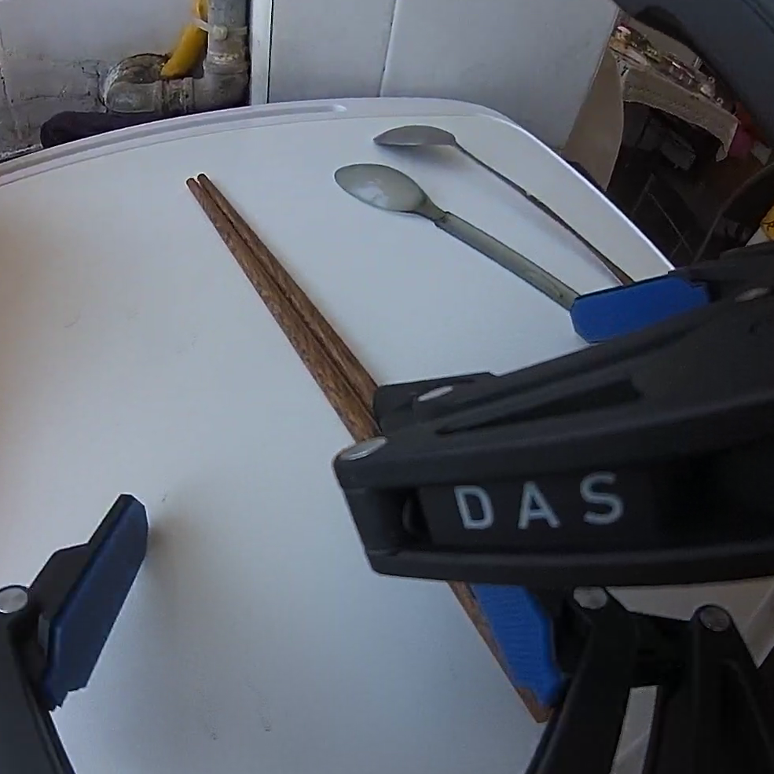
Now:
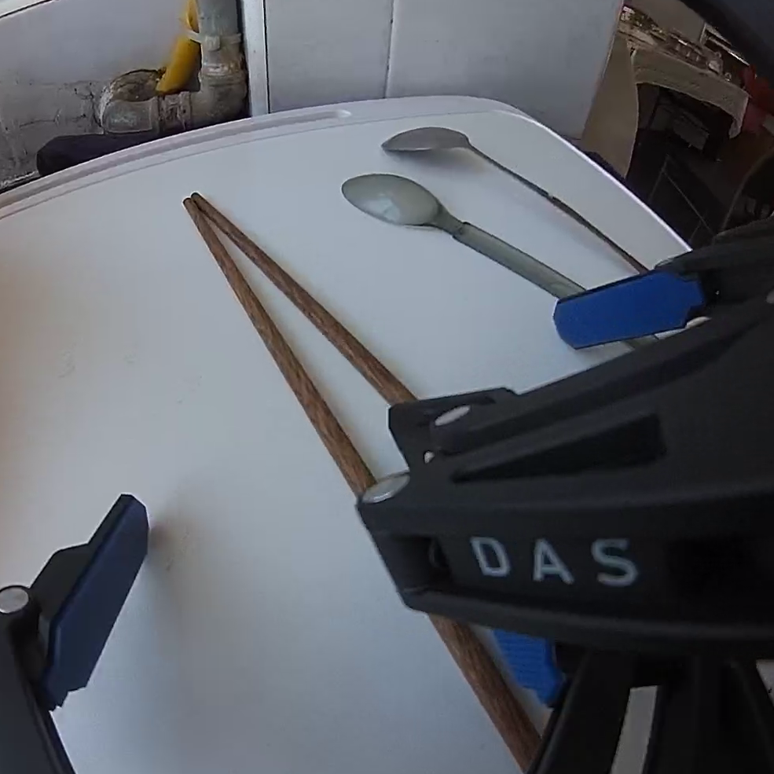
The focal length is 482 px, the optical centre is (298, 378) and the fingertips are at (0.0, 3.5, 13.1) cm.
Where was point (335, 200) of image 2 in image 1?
[328, 186]
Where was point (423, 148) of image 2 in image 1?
[413, 143]
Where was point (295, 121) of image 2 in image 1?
[293, 112]
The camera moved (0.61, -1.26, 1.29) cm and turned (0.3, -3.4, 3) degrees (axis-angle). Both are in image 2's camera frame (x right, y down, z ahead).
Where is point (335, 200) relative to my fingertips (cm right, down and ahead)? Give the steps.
In image 1: (328, 186)
Lens distortion: too large to triangulate
Depth: about 20.6 cm
Right of the camera: about 1.6 cm
Down from the camera: about -8.0 cm
From the fingertips = (right, down, depth) - fingertips = (1.6, -8.0, 20.6) - (0.0, 3.5, 13.1) = (1.6, -11.5, 7.5) cm
Between the fingers? no
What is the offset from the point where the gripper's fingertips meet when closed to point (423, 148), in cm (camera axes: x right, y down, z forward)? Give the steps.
In image 1: (413, 143)
Lens distortion: too large to triangulate
Depth: about 21.8 cm
Right of the camera: about 6.3 cm
Down from the camera: about -11.7 cm
From the fingertips = (right, down, depth) - fingertips = (6.3, -11.7, 21.8) - (0.0, 3.5, 13.1) = (6.3, -15.2, 8.7) cm
Between the fingers? no
